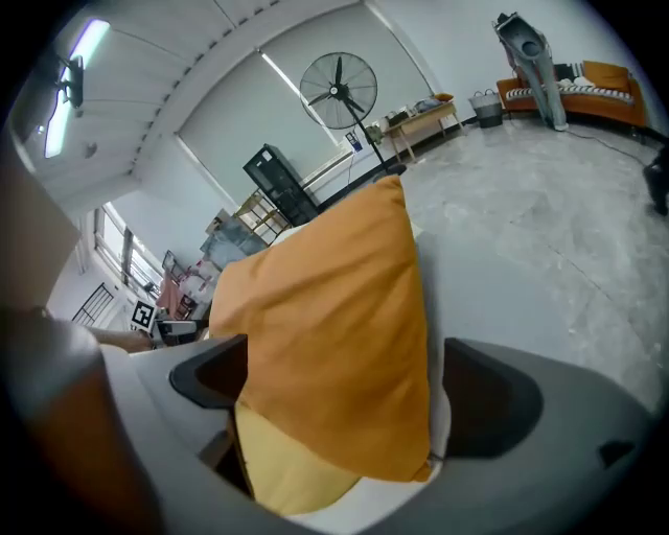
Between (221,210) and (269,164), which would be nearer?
(269,164)

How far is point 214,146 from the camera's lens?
1.661 metres

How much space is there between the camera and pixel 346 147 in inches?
77.00

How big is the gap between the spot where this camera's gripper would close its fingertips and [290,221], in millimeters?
1924

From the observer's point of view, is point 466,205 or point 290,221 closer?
point 466,205

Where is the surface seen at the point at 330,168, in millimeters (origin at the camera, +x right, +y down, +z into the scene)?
(-149, -1409, 2121)

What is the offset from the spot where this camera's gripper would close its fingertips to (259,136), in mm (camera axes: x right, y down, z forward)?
(-1137, -1861, 1618)

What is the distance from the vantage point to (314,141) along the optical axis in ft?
6.167

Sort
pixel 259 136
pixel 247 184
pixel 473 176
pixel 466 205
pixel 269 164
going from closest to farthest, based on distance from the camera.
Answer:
1. pixel 466 205
2. pixel 473 176
3. pixel 269 164
4. pixel 259 136
5. pixel 247 184

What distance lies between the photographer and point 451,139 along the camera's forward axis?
1.475 metres

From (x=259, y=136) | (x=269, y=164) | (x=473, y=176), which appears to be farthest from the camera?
(x=259, y=136)

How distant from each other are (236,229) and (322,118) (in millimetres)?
1779

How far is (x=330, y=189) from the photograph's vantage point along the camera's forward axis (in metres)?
2.087

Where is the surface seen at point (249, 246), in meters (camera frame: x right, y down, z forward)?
(-1.303, -0.262, 2.062)

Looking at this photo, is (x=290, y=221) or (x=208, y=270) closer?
(x=290, y=221)

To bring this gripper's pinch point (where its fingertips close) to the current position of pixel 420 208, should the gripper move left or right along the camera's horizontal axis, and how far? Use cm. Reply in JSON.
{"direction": "right", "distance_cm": 47.0}

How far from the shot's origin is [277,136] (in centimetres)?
176.8

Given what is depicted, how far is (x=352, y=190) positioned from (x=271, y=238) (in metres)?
1.470

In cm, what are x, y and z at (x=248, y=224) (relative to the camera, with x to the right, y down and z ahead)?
(-149.6, -65.2, 230.5)

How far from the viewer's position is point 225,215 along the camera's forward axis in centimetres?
206.1

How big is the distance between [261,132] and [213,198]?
1.224m

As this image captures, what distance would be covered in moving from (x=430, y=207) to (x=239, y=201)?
103.51 inches

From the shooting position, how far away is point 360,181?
6.750ft

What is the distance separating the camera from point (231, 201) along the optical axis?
2.148 m

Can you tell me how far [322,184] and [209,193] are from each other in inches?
70.16

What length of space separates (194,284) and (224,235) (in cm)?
102.3
